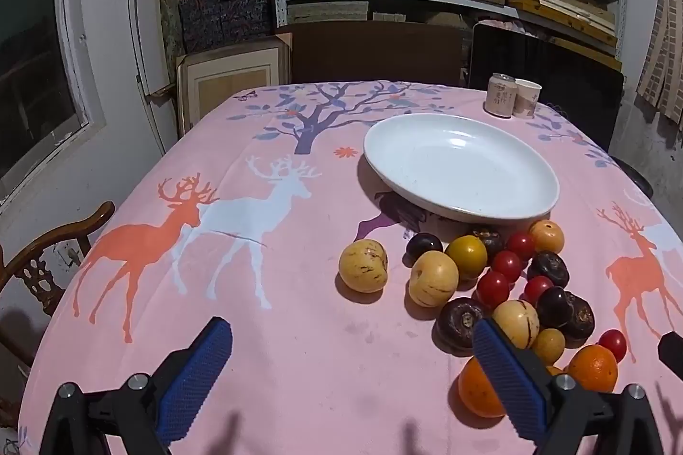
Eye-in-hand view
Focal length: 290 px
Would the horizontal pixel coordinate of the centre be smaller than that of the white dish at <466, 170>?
yes
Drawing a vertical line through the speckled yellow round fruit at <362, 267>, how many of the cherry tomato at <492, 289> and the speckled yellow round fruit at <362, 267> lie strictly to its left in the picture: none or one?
none
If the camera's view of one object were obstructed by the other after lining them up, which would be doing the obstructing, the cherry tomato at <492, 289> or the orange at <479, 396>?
the orange
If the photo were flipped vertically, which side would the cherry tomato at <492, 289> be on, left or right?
right
